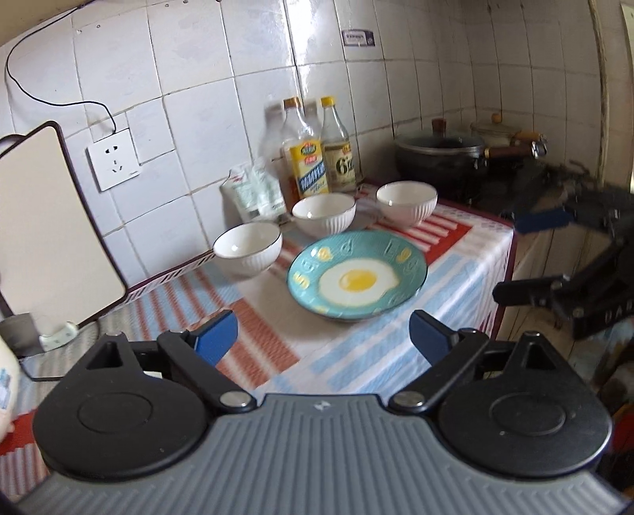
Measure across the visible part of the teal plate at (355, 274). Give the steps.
Actual size ≈ 19.7 cm
Edge pixels: (290, 291), (424, 257)
Size in the image = sqrt((424 - 290)^2 + (291 - 257)^2) = 138 px
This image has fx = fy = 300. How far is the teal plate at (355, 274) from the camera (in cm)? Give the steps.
Distance = focal length * actual size / size in the image = 300 * 19.7 / 138 = 42.8 cm
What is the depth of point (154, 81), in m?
0.424
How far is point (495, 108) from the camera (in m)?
1.018
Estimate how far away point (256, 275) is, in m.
0.494
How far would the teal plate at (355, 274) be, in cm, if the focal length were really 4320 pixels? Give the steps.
Distance = focal length * actual size / size in the image = 4320 * 19.7 / 138 = 616.7 cm
